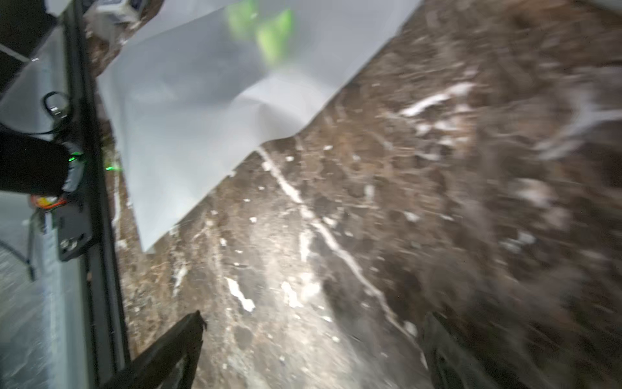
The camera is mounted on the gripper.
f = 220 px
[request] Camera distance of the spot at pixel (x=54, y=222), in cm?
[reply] about 26.7 cm
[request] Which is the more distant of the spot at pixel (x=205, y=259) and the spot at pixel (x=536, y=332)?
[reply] the spot at pixel (x=205, y=259)
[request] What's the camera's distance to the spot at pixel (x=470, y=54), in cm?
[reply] about 13.4 cm
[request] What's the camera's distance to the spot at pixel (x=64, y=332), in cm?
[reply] about 24.3 cm
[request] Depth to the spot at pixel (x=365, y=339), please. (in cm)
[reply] about 13.3 cm
